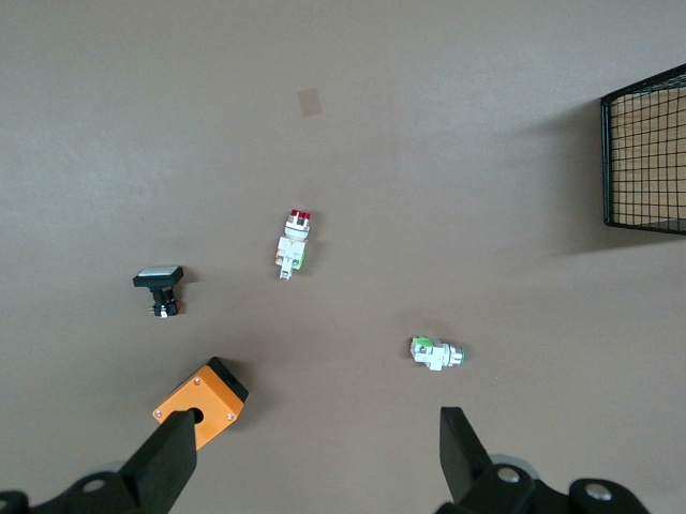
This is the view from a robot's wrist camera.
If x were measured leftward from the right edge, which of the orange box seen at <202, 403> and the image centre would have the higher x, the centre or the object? The object
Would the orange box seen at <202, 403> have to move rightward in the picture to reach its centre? Yes
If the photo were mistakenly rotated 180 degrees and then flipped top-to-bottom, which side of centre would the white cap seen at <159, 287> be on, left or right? Right
